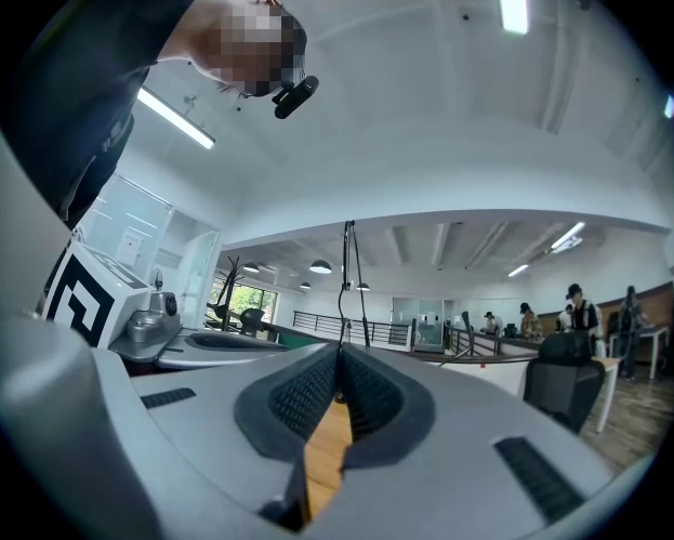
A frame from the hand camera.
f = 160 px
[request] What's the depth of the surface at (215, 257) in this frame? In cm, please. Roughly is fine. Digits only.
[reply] 260
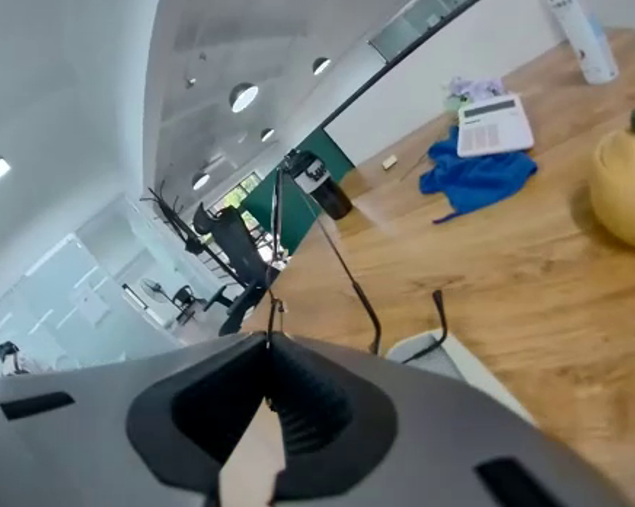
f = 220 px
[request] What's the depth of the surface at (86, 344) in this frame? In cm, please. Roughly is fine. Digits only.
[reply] 170
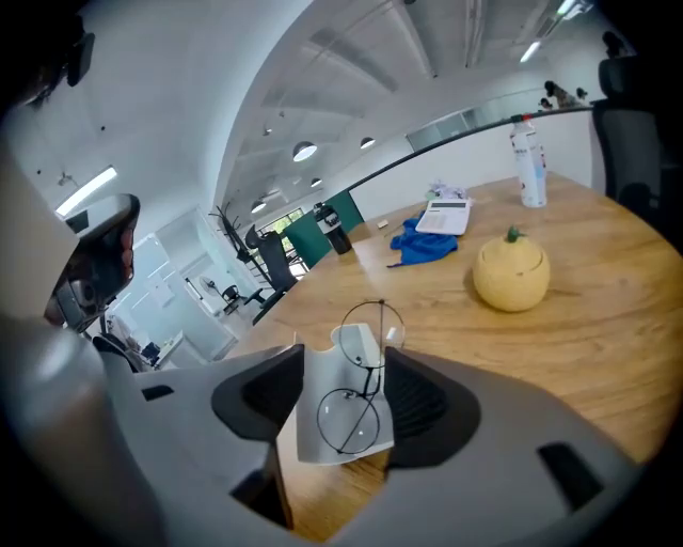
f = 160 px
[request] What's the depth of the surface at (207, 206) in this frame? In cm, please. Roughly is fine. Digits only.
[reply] 237
